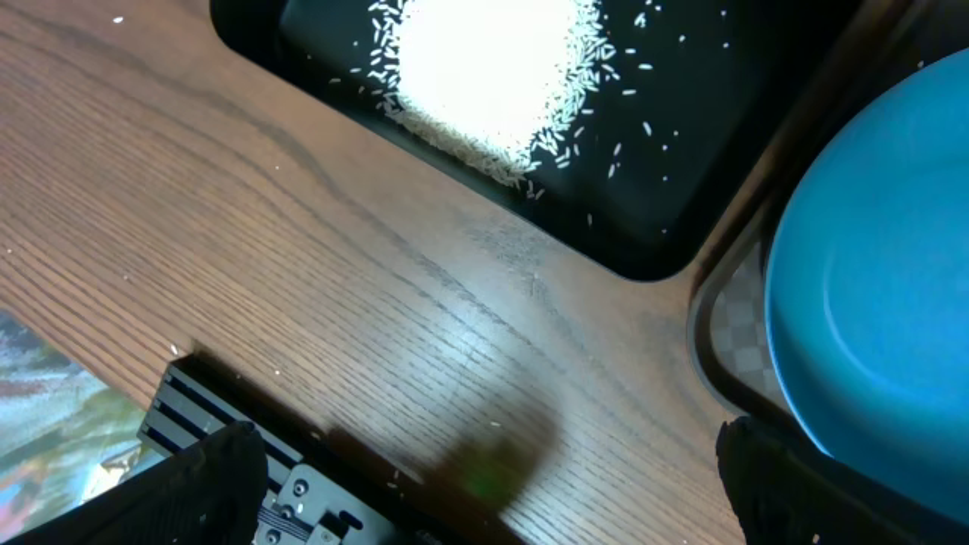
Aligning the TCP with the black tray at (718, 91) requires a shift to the right.
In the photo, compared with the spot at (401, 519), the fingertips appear higher.
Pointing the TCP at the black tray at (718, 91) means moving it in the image up.
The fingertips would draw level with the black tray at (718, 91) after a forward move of 18.7 centimeters.
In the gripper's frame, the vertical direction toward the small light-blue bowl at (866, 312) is down.
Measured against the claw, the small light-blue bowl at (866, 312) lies right.
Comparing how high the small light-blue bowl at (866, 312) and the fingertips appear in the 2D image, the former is higher.
